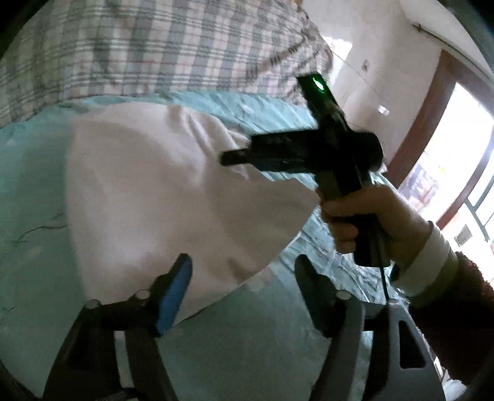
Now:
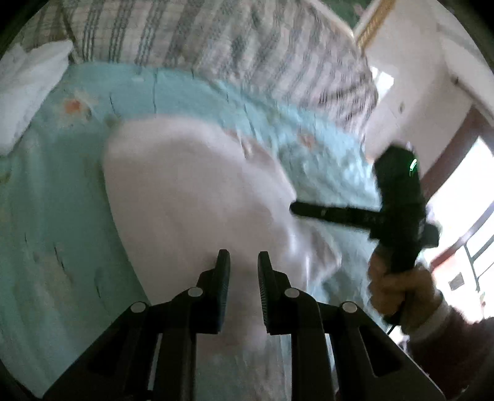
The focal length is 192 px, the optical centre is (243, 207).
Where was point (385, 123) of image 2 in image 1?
[350, 87]
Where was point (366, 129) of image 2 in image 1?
hidden
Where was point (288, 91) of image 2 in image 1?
[194, 75]
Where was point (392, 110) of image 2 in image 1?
[356, 70]
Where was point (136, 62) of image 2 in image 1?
[11, 119]
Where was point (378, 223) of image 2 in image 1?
moved
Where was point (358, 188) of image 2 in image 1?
hidden
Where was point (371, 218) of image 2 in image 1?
moved
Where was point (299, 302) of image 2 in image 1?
on the gripper
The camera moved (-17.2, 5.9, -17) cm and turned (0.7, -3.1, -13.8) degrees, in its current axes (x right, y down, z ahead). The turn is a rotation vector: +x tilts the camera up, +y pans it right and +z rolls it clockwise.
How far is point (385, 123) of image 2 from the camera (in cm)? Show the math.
Same point in image 1: (350, 87)
Lens distortion: too large to triangulate
Depth by eye ≈ 111.3 cm
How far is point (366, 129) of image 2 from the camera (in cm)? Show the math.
Same point in image 1: hidden, so can't triangulate
Depth by eye ≈ 83.9 cm
